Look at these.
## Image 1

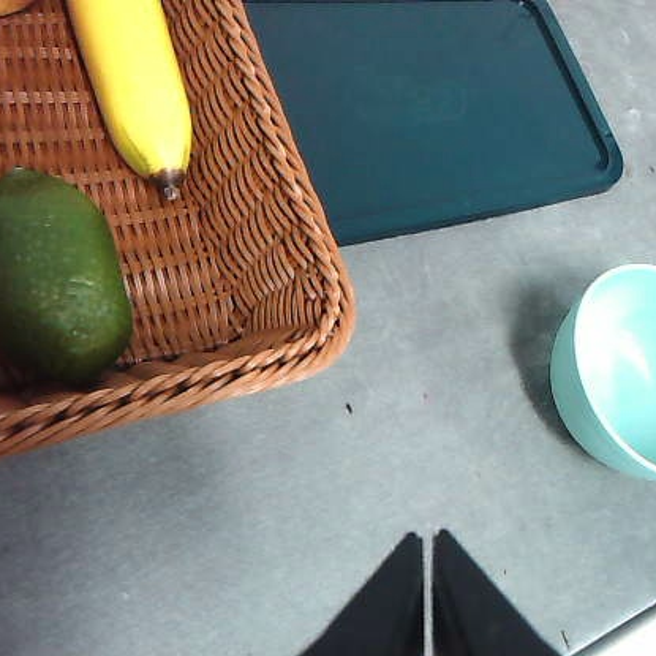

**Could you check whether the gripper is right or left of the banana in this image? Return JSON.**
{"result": "right"}

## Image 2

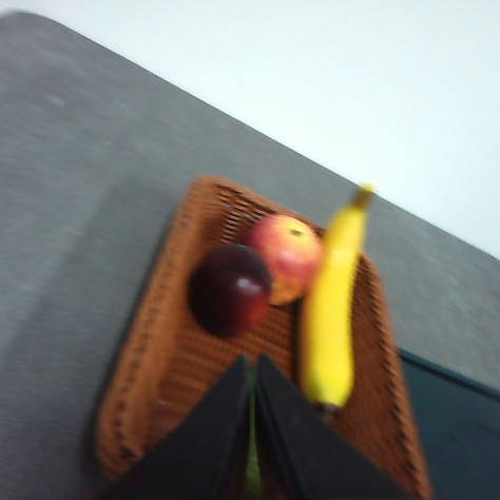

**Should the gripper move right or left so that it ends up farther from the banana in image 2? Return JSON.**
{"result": "left"}

